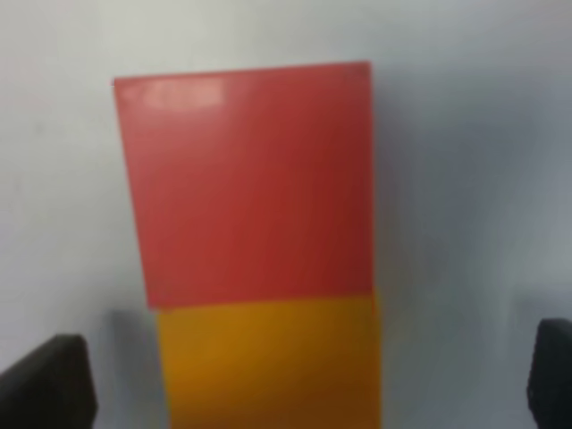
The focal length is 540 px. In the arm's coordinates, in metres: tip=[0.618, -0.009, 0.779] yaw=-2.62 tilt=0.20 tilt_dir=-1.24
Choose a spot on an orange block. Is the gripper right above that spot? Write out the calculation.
Orange block: at (268, 366)
Going straight down, the gripper lands at: (299, 350)
Offset right in the image: about -0.008 m
Offset up in the image: about 0.001 m
Image right, in the arm's axes = (cos(yaw), sin(yaw)) = (cos(-2.62), sin(-2.62)) = (-0.867, -0.498)
Image up, in the arm's axes = (-sin(yaw), cos(yaw)) = (0.498, -0.867)
Move = offset right * image right + offset up * image up = -0.008 * (-0.867, -0.498) + 0.001 * (0.498, -0.867) = (0.007, 0.003) m
New position = tip + move = (0.618, -0.009) + (0.007, 0.003) = (0.625, -0.006) m
Length of the move = sqrt(0.007^2 + 0.003^2) = 0.008 m
Lined up (within 0.02 m)? 0.008 < 0.02, so yes
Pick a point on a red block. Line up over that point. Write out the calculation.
Red block: at (250, 188)
Going straight down, the gripper lands at: (299, 350)
Offset right in the image: about -0.011 m
Offset up in the image: about 0.039 m
Image right, in the arm's axes = (cos(yaw), sin(yaw)) = (cos(-2.62), sin(-2.62)) = (-0.867, -0.498)
Image up, in the arm's axes = (-sin(yaw), cos(yaw)) = (0.498, -0.867)
Move = offset right * image right + offset up * image up = -0.011 * (-0.867, -0.498) + 0.039 * (0.498, -0.867) = (0.029, -0.028) m
New position = tip + move = (0.618, -0.009) + (0.029, -0.028) = (0.647, -0.037) m
Length of the move = sqrt(0.029^2 + (-0.028)^2) = 0.040 m
Lined up before the move (within 0.02 m)? 0.040 >= 0.02, so no
